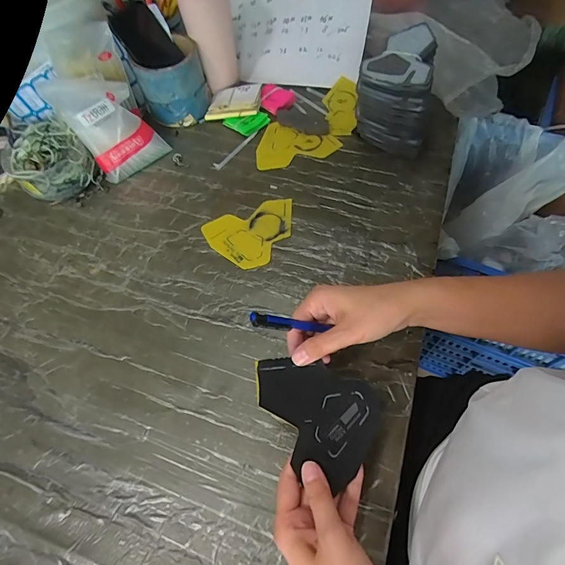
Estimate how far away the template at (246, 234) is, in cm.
51.9
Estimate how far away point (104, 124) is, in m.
0.52
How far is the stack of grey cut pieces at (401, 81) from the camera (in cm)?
54.3
